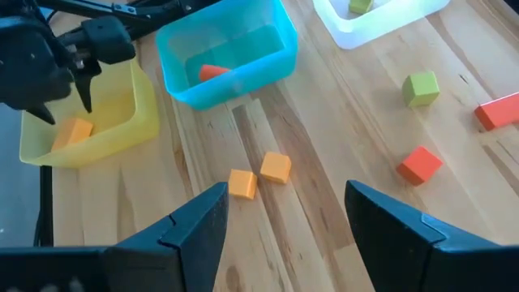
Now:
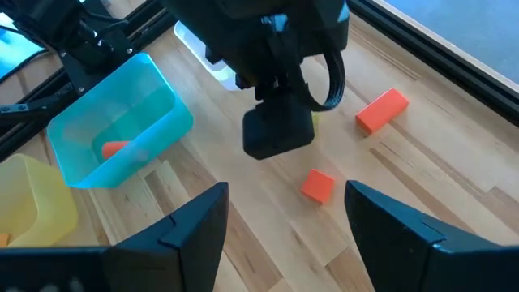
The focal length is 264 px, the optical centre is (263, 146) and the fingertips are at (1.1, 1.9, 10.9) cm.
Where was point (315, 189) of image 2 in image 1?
[419, 167]
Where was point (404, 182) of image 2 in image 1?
[512, 185]
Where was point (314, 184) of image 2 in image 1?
[419, 161]
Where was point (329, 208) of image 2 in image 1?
[421, 190]
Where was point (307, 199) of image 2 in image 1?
[400, 175]
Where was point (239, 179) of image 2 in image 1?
[331, 137]
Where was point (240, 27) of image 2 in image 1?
out of view
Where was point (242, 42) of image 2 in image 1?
out of view
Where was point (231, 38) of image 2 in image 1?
out of view
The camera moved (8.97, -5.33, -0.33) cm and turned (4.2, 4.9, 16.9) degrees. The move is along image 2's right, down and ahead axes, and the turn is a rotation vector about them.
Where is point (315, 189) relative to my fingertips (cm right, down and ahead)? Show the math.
Same point in image 1: (419, 167)
Lens distortion: small
With the camera's turn undone = (419, 167) rotated by (-4.2, -4.9, -16.9) degrees = (393, 144)
Parallax in x = 393 - 315 = 78 px
Pixels from centre = 393 - 263 = 130 px
Depth = (focal length × move right - pixels from centre × move ahead) / parallax = (264 × 8.97 - 130 × (-0.33)) / 78 = (2368.08 - (-42.9)) / 78 = 2410.98 / 78 = 30.9 cm
Right of the camera = (x - centre x) × depth / focal length = (315 - 263) × 30.9 / 264 = 6.1 cm
Down from the camera = (y - centre y) × depth / focal length = (189 - 146) × 30.9 / 264 = 5.0 cm
From the fingertips = (right, down, depth) - fingertips = (6.1, 5.0, 30.9) - (1.1, 1.9, 10.9) = (5.0, 3.1, 20.0) cm
Between the fingers? no
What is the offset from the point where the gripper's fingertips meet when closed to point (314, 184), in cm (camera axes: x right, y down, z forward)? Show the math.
Same point in image 1: (419, 161)
Lens distortion: small
With the camera's turn undone = (419, 161) rotated by (-4.2, -4.9, -16.9) degrees = (391, 138)
Parallax in x = 391 - 314 = 77 px
Pixels from centre = 391 - 263 = 128 px
Depth = (focal length × move right - pixels from centre × move ahead) / parallax = (264 × 8.97 - 128 × (-0.33)) / 77 = (2368.08 - (-42.24)) / 77 = 2410.32 / 77 = 31.3 cm
Right of the camera = (x - centre x) × depth / focal length = (314 - 263) × 31.3 / 264 = 6.0 cm
Down from the camera = (y - centre y) × depth / focal length = (184 - 146) × 31.3 / 264 = 4.5 cm
From the fingertips = (right, down, depth) - fingertips = (6.0, 4.5, 31.3) - (1.1, 1.9, 10.9) = (4.9, 2.6, 20.4) cm
Between the fingers? no
